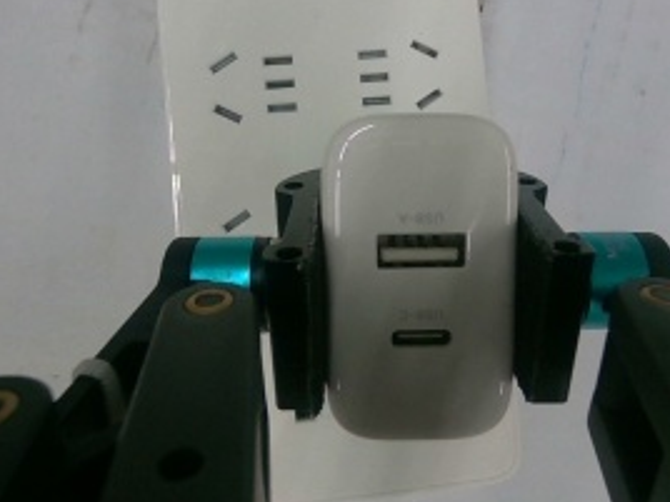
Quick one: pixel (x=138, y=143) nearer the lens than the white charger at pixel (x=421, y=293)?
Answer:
No
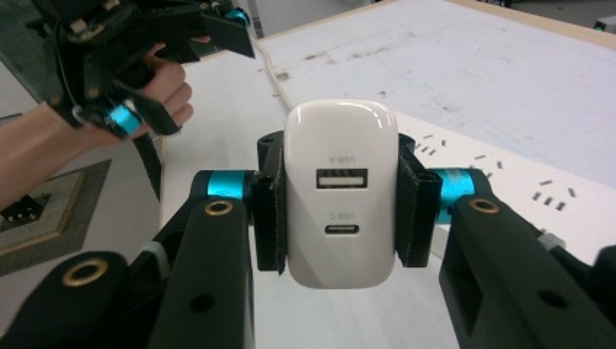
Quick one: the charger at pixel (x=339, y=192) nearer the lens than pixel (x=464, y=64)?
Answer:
Yes
